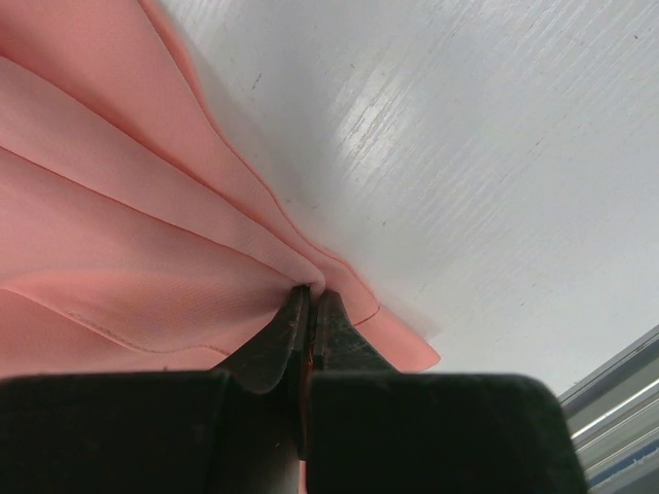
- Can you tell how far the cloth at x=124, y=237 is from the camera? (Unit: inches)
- 4.9 inches
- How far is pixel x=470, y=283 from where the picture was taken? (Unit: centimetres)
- 16.1 centimetres
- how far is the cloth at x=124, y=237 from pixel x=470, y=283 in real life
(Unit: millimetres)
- 126 millimetres
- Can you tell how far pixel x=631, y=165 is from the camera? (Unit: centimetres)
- 13.8 centimetres
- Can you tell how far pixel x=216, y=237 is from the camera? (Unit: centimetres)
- 13.0 centimetres
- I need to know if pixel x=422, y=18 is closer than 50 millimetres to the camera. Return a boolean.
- False
